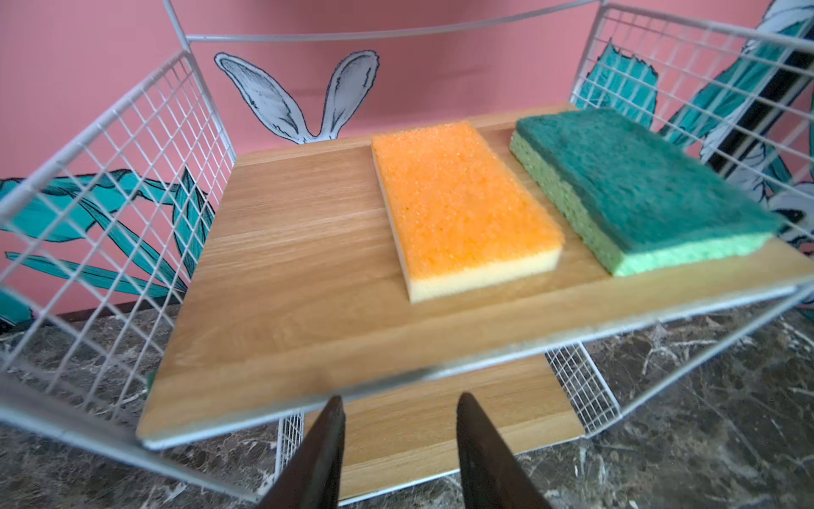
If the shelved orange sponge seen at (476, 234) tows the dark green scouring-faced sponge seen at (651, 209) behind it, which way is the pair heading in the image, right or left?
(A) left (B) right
(A)
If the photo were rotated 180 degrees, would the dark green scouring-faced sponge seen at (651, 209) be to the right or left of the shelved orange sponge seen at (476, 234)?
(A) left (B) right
(A)
